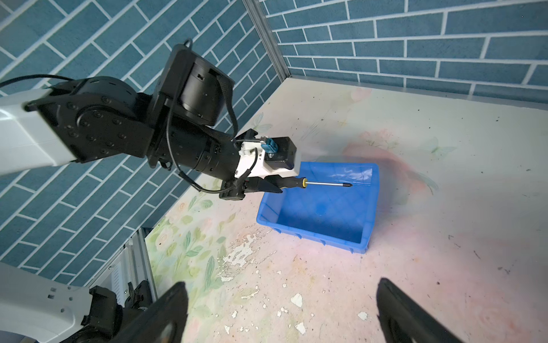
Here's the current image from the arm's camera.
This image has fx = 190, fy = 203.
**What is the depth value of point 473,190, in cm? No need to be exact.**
29 cm

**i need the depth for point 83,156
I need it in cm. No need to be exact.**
18 cm

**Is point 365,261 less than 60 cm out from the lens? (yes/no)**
yes

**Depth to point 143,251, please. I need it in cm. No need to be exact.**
58 cm

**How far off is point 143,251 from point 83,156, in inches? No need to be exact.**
20 in

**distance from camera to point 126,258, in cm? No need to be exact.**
60 cm

